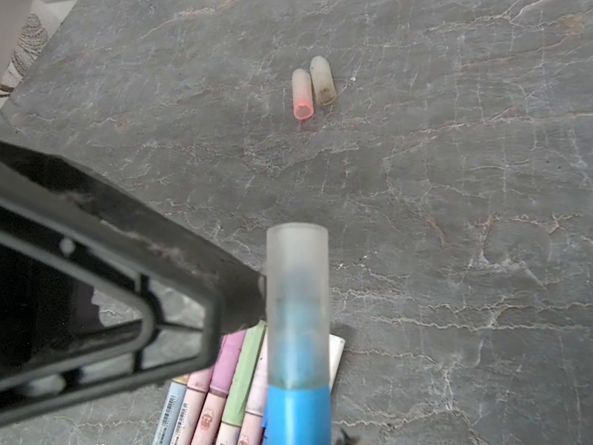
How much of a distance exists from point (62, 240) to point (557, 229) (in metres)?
0.226

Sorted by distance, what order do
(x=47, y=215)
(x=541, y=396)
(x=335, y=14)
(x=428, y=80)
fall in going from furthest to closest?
(x=335, y=14) → (x=428, y=80) → (x=541, y=396) → (x=47, y=215)

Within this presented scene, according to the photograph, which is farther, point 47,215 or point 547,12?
point 547,12

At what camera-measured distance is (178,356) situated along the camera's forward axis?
7.9 cm

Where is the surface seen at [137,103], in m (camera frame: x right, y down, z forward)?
(-0.169, -0.115, 0.430)

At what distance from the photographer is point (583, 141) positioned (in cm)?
22.7

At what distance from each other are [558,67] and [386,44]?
122 mm

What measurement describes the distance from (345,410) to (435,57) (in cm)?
23.6

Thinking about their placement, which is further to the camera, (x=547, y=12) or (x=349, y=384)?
(x=547, y=12)

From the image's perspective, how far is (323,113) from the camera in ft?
1.041

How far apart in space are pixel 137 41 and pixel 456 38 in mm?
370

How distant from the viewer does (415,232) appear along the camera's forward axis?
0.786ft

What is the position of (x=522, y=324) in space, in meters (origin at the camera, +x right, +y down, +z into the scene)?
(0.112, 0.048, 0.194)

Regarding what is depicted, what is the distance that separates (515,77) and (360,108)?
3.98 inches

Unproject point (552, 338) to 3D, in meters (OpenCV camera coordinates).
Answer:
(0.122, 0.052, 0.186)

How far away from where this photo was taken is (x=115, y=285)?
76 millimetres

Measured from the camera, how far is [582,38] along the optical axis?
0.259 meters

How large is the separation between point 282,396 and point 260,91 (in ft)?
1.017

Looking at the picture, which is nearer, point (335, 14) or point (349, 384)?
point (349, 384)

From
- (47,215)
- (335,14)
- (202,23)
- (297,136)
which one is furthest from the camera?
(202,23)

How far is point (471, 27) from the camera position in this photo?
299mm

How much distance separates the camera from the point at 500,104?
10.21 inches

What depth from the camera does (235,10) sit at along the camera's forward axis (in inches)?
17.19
